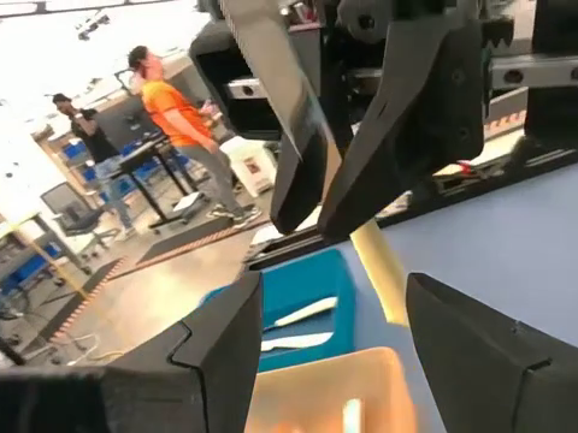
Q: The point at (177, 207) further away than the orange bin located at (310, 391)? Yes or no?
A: yes
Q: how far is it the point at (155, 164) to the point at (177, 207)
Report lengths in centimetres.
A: Just about 65.4 centimetres.
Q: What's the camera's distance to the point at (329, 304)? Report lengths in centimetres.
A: It's roughly 54.9 centimetres from the lens.
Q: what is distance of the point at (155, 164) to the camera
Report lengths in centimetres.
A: I'd estimate 493.1 centimetres.
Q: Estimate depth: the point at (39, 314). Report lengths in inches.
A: 156.2 inches or so.
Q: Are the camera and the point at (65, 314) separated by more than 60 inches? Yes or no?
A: yes
